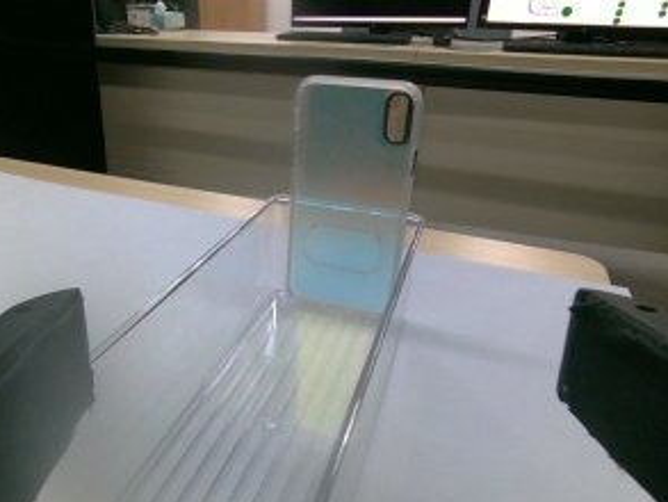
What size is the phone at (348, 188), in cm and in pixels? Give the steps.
Actual size ≈ 14.3 cm
Opposite edges: (334, 301), (362, 79)
Size in pixels = √((362 - 334)² + (301 - 79)²) = 224 px
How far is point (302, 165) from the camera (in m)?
0.31
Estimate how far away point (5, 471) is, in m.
0.07
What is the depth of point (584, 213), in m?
1.42
